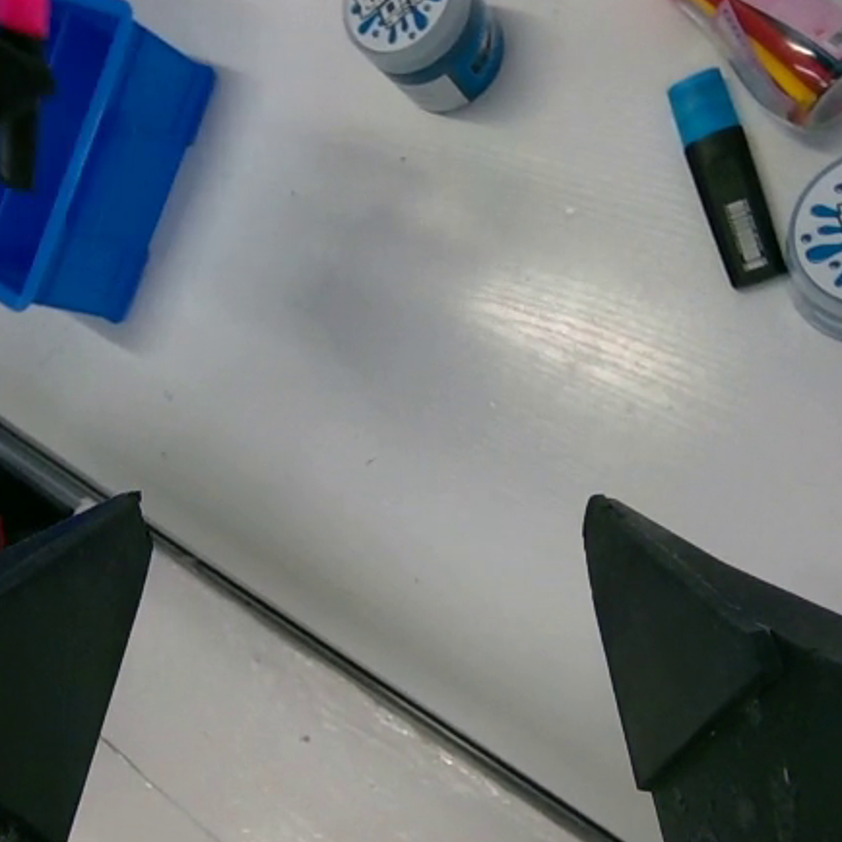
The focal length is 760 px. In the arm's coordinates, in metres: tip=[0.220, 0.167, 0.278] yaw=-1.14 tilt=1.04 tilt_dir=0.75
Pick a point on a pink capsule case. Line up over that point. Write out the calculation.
Pink capsule case: pixel (769, 10)
Going straight down, the gripper lands at: (630, 498)
Offset right in the image ≈ 0.073 m
Offset up in the image ≈ 0.210 m
Image right, in the arm's axes = (cos(yaw), sin(yaw)) = (cos(-1.14), sin(-1.14)) = (0.418, -0.909)
Image up, in the arm's axes = (-sin(yaw), cos(yaw)) = (0.909, 0.418)
Move = offset right × image right + offset up × image up = 0.073 × (0.418, -0.909) + 0.210 × (0.909, 0.418) = (0.221, 0.021) m
Target = tip + move = (0.220, 0.167) + (0.221, 0.021) = (0.441, 0.188) m
Distance to move = √(0.221² + 0.021²) = 0.222 m
Lined up before the move (within 0.02 m)? 0.222 ≥ 0.02, so no
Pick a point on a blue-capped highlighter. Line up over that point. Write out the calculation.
Blue-capped highlighter: pixel (726, 173)
Going straight down, the gripper lands at: (630, 498)
Offset right in the image ≈ 0.052 m
Offset up in the image ≈ 0.152 m
Image right, in the arm's axes = (cos(yaw), sin(yaw)) = (cos(-1.14), sin(-1.14)) = (0.418, -0.909)
Image up, in the arm's axes = (-sin(yaw), cos(yaw)) = (0.909, 0.418)
Move = offset right × image right + offset up × image up = 0.052 × (0.418, -0.909) + 0.152 × (0.909, 0.418) = (0.160, 0.016) m
Target = tip + move = (0.220, 0.167) + (0.160, 0.016) = (0.380, 0.183) m
Distance to move = √(0.160² + 0.016²) = 0.161 m
Lined up before the move (within 0.02 m)? 0.161 ≥ 0.02, so no
